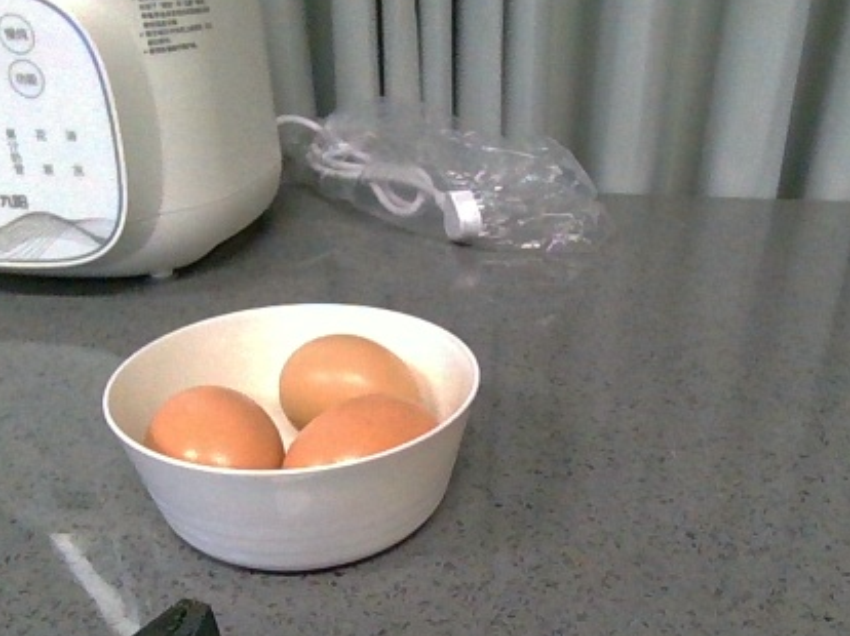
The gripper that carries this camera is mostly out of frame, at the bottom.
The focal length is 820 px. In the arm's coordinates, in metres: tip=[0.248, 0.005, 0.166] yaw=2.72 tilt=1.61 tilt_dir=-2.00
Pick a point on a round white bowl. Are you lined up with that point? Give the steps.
Round white bowl: pixel (294, 526)
Where the gripper would land, going straight down: below the image
Offset right in the image ≈ -0.059 m
Offset up in the image ≈ 0.115 m
Image right, in the arm's axes = (cos(yaw), sin(yaw)) = (cos(2.72), sin(2.72)) = (-0.912, 0.409)
Image up, in the arm's axes = (-sin(yaw), cos(yaw)) = (-0.409, -0.912)
Move = offset right · image right + offset up · image up = -0.059 · (-0.912, 0.409) + 0.115 · (-0.409, -0.912) = (0.007, -0.129) m
Goal = tip + move = (0.248, 0.005) + (0.007, -0.129) = (0.255, -0.124) m
Distance to move = √(0.007² + (-0.129)²) = 0.129 m
Lined up (within 0.02 m)? 0.129 ≥ 0.02, so no
